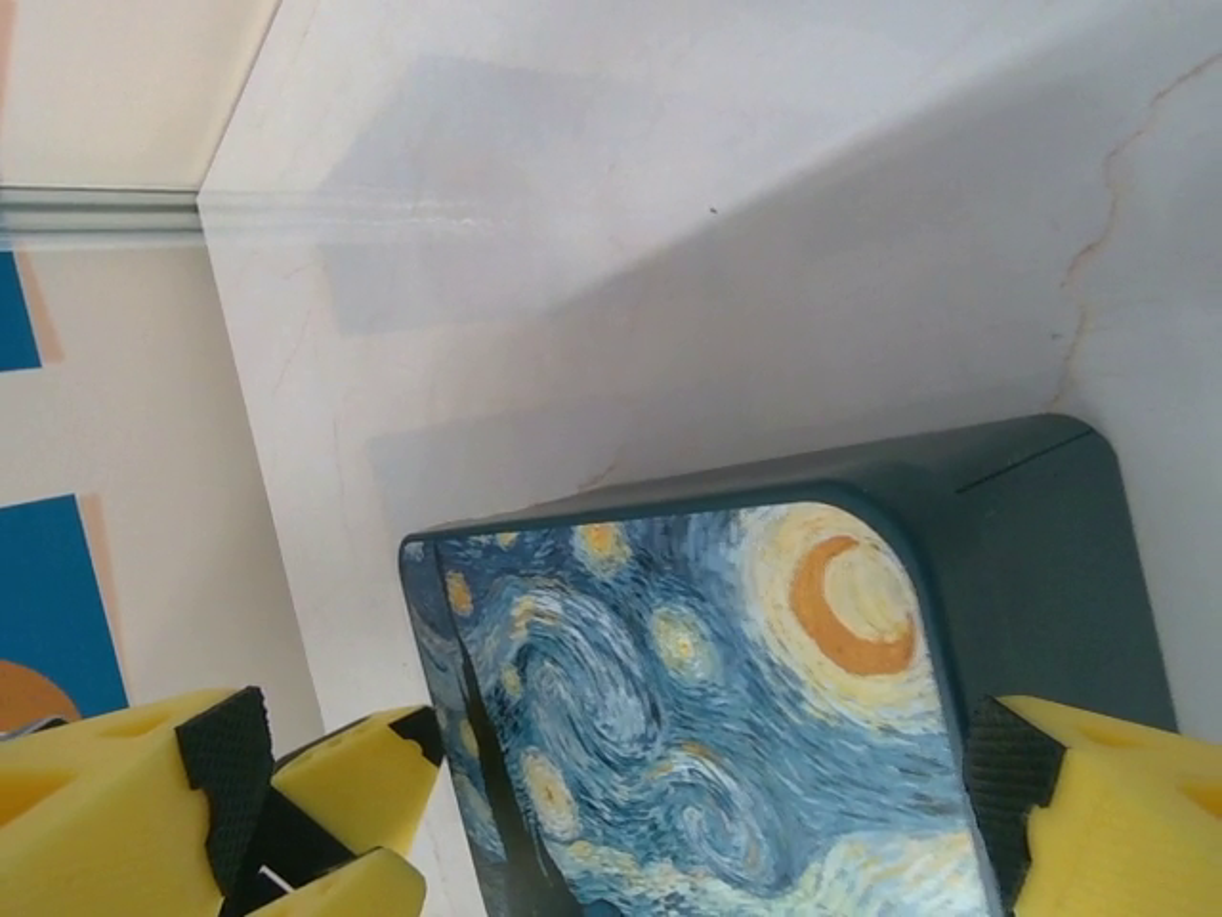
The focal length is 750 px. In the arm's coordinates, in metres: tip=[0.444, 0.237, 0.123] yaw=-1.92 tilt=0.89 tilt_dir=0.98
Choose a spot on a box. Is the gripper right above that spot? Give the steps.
Box: pixel (726, 707)
Where the gripper would land: (782, 642)
Offset right in the picture: about -0.010 m
Offset up in the picture: about -0.016 m
Picture right, in the arm's axes = (cos(yaw), sin(yaw)) = (cos(-1.92), sin(-1.92)) = (-0.342, -0.940)
Picture up, in the arm's axes = (-sin(yaw), cos(yaw)) = (0.940, -0.342)
Move = offset right * picture right + offset up * picture up = -0.010 * (-0.342, -0.940) + (-0.016) * (0.940, -0.342) = (-0.012, 0.015) m
Target = tip + move = (0.444, 0.237) + (-0.012, 0.015) = (0.432, 0.252) m
Distance to move = sqrt((-0.012)^2 + 0.015^2) = 0.019 m
Lined up (within 0.02 m)? 0.019 < 0.02, so yes
